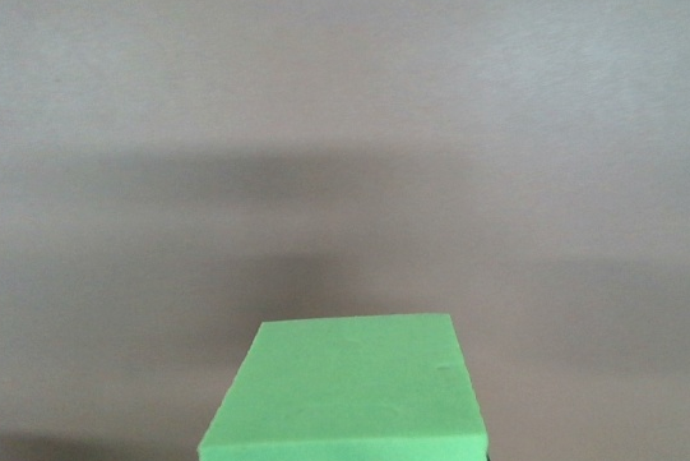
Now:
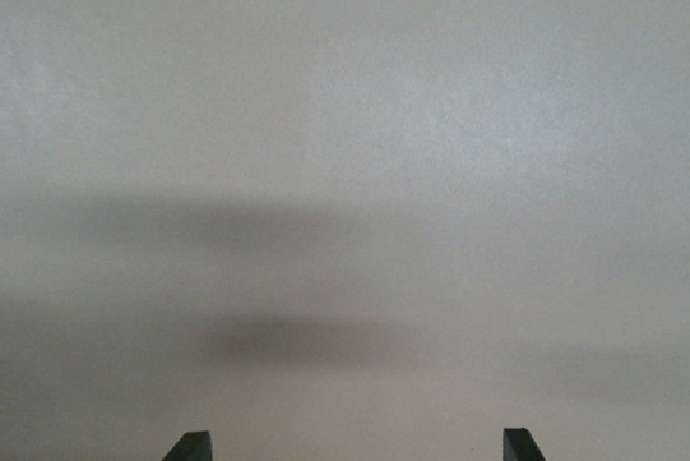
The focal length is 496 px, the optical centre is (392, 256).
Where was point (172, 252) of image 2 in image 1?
[334, 264]
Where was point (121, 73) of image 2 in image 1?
[270, 75]
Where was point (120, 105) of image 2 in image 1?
[271, 110]
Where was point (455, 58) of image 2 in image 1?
[659, 14]
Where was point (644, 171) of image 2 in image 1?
out of view
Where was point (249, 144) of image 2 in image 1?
[413, 142]
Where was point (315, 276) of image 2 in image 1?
[489, 281]
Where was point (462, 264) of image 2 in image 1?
[659, 260]
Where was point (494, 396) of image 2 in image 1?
out of view
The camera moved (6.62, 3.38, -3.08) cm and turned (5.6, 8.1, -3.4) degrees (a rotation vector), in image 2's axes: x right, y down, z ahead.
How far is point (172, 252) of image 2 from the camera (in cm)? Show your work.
In image 1: (334, 264)
Lens distortion: small
With the camera's turn undone = (334, 264) rotated by (-5.6, -8.1, 3.4) degrees = (259, 308)
Shift in x = 259 − 172 = 87 px
Pixels from centre = 259 − 392 = -133 px
Depth = (focal length × move right − pixels from centre × move ahead) / shift = (496 × 6.62 − (-133) × (-3.08)) / 87 = (3283.52 − 409.64) / 87 = 2873.88 / 87 = 33.0 cm
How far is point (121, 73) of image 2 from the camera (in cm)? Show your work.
In image 1: (270, 75)
Lens distortion: small
With the camera's turn undone = (270, 75) rotated by (-5.6, -8.1, 3.4) degrees = (208, 113)
Shift in x = 208 − 121 = 87 px
Pixels from centre = 208 − 392 = -184 px
Depth = (focal length × move right − pixels from centre × move ahead) / shift = (496 × 6.62 − (-184) × (-3.08)) / 87 = (3283.52 − 566.72) / 87 = 2716.8 / 87 = 31.2 cm
